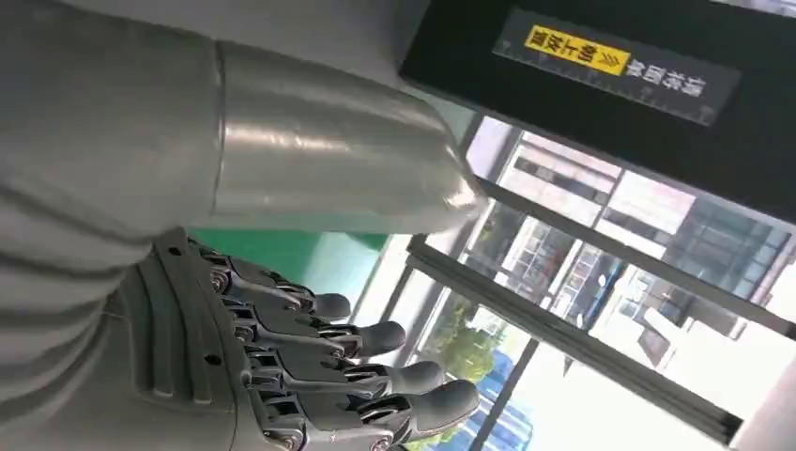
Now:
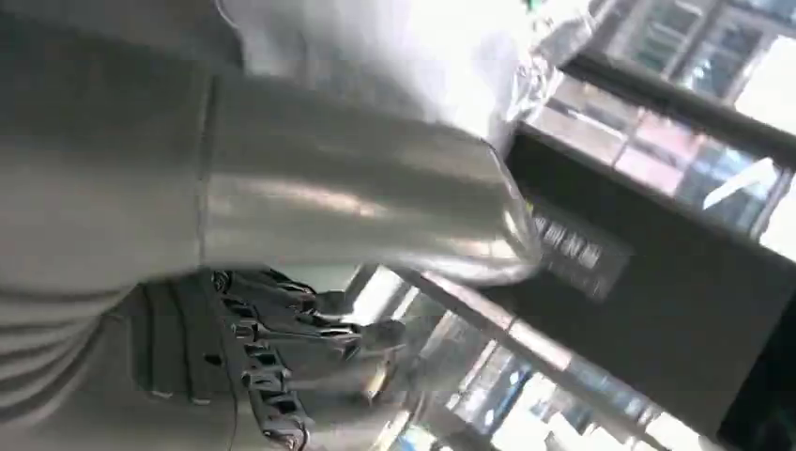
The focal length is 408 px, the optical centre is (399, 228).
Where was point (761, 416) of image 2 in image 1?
out of view
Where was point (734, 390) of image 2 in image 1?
out of view
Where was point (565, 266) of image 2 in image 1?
[671, 102]
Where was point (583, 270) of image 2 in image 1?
[690, 102]
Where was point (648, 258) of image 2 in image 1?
[762, 76]
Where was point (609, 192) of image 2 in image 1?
[714, 18]
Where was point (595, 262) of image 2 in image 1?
[703, 92]
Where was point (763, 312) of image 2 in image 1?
out of view
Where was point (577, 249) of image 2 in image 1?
[680, 81]
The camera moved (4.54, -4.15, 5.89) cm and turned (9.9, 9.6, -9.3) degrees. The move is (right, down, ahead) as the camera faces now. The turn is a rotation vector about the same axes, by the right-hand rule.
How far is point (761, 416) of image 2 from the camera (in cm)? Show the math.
Same point in image 1: out of view, so can't triangulate
Estimated depth ≈ 28.3 cm
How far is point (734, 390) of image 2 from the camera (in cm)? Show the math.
Same point in image 1: out of view, so can't triangulate
Estimated depth ≈ 29.1 cm
